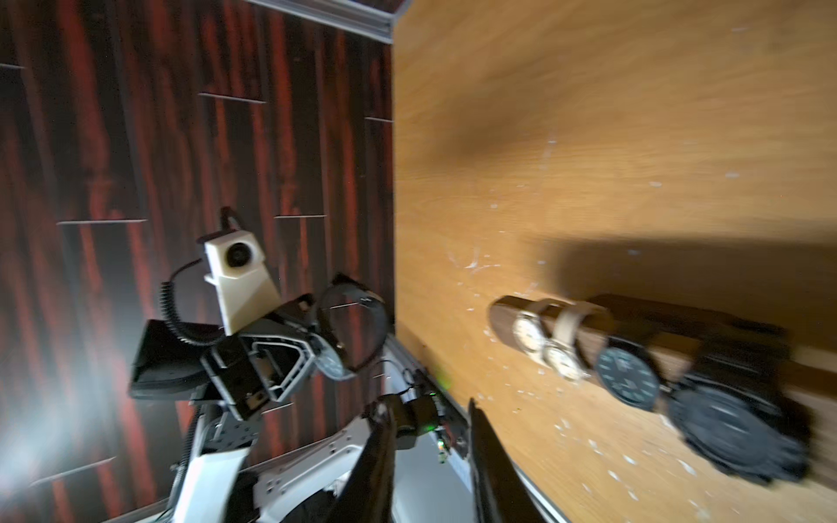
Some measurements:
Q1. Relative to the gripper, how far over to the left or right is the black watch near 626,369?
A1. 13.1 centimetres to the right.

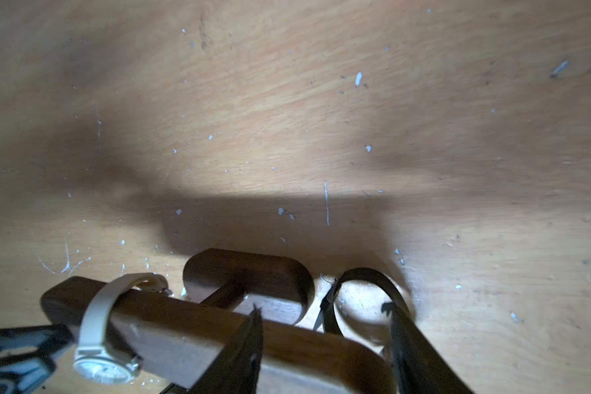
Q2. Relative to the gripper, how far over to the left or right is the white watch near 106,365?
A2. 12.5 centimetres to the left.

